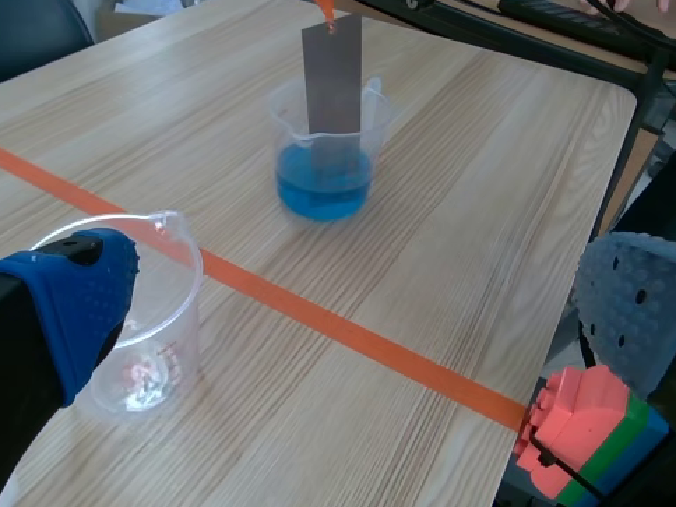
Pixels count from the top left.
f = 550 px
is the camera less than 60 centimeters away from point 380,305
yes
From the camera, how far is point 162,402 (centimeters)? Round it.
31 centimeters
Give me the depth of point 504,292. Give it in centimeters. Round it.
40 centimeters
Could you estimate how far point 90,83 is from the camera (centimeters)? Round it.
59 centimeters
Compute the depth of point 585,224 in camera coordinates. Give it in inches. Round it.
19 inches
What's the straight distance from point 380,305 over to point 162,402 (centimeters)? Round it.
16 centimeters
